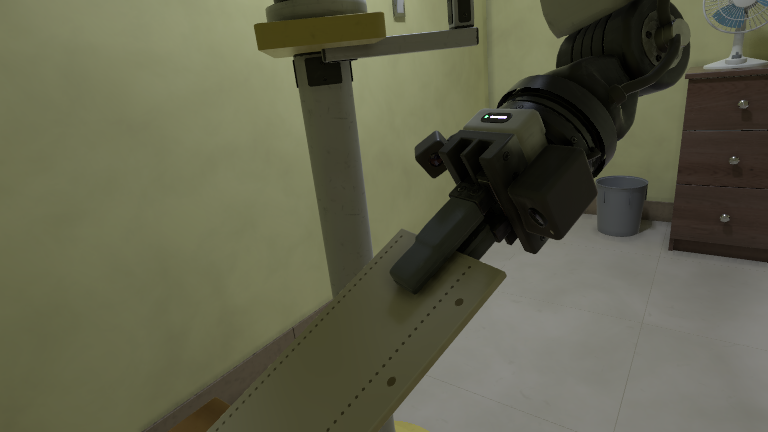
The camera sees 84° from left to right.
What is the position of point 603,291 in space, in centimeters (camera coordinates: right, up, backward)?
(89.5, -30.8, -175.4)

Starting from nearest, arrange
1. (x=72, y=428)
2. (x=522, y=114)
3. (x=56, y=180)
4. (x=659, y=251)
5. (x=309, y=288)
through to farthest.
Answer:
(x=522, y=114)
(x=56, y=180)
(x=72, y=428)
(x=309, y=288)
(x=659, y=251)

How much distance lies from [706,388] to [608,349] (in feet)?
0.882

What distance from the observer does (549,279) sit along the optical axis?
6.203 ft

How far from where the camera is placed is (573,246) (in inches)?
85.70

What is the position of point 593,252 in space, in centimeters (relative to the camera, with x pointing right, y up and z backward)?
(101.8, -17.7, -209.1)

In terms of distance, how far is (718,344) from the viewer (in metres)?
1.386

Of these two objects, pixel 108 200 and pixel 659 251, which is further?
pixel 659 251

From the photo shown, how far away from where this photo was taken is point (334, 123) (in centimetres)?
71.5

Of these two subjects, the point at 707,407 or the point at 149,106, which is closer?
the point at 149,106

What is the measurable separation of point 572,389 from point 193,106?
4.415ft

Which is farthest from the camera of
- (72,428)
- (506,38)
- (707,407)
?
(506,38)

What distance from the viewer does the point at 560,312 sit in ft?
5.402

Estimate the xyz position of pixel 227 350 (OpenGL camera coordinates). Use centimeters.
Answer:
(-48.5, -41.7, -133.4)

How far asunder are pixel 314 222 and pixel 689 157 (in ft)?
5.286

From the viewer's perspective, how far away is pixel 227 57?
48.22 inches

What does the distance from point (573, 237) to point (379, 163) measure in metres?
1.158

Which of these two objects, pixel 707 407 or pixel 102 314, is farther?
pixel 707 407

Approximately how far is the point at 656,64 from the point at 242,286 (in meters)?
1.299

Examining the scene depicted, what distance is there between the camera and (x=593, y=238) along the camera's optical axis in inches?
88.24

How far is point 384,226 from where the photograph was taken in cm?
194.2

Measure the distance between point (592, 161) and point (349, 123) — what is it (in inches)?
21.21

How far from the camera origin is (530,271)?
197.8 centimetres
